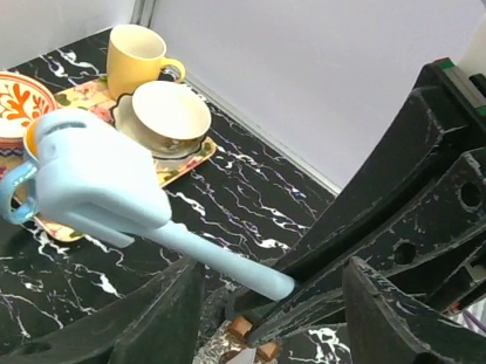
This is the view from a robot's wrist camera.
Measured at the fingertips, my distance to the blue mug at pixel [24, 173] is 0.424 m.
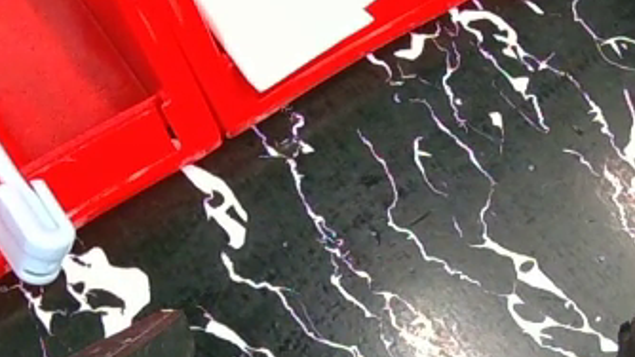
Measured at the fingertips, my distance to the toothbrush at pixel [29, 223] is 0.138 m.
